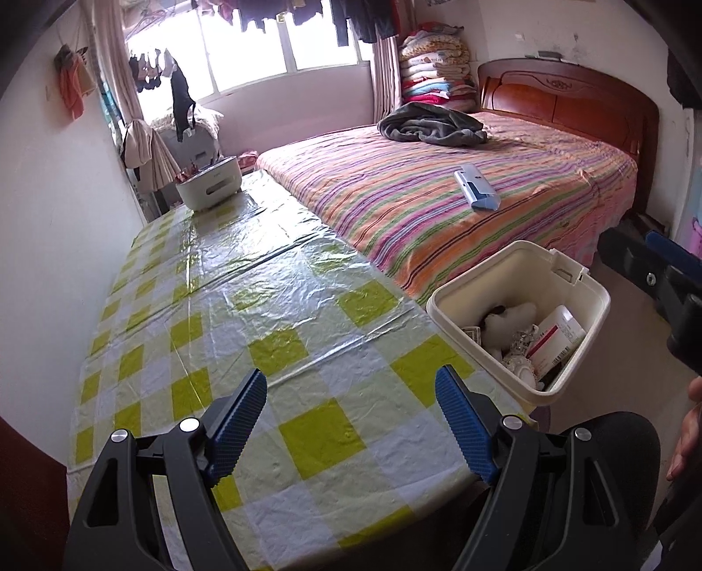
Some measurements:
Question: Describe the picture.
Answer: A gripper reaches over a table with a shiny checked cover, beside an open bin and a striped bed in a bedroom with laundry hanging by the window.

Question: How far does the white container at pixel (x=211, y=185) lie from the point of view of this shot? Roughly is fine.
Answer: 678 millimeters

Question: Estimate the distance between the camera and the checked tablecloth at pixel (x=263, y=316). Roughly is fine.
Answer: 318 millimeters

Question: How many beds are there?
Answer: One

Question: What is the distance between the checked tablecloth at pixel (x=263, y=316) and the white container at pixel (x=211, y=185), measured point to point? Roughly is fine.
Answer: 598 millimeters

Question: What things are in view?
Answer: Bed, covered table, bins, folded bedding, curtains, hanging laundry, gripper

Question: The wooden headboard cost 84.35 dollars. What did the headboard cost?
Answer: 84.35 dollars

